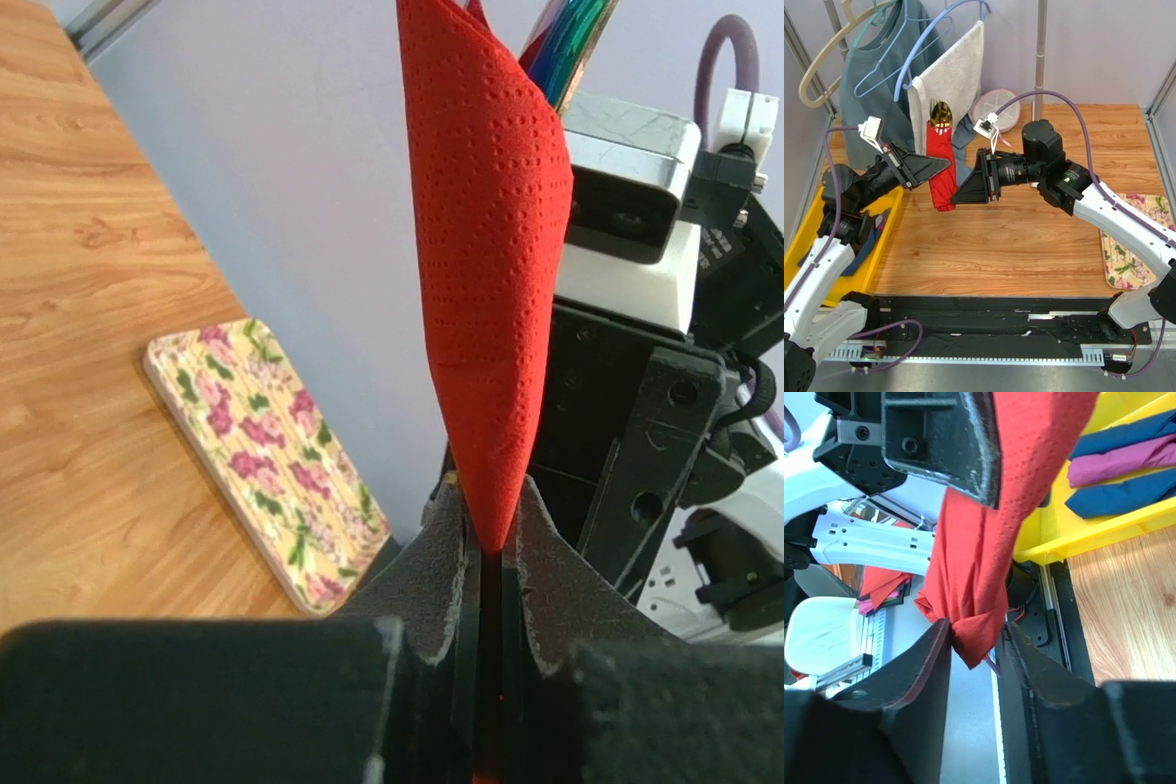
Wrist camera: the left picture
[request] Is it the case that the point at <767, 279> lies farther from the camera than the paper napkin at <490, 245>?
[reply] yep
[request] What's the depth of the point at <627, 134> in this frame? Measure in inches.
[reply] Depth: 7.0 inches.
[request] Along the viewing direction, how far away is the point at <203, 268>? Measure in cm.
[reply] Its depth is about 83.3 centimetres.
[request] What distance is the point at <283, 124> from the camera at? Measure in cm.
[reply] About 87.1 centimetres.
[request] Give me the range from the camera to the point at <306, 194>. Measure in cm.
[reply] Estimated at 88.2 centimetres.
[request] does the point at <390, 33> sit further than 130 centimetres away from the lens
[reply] nope
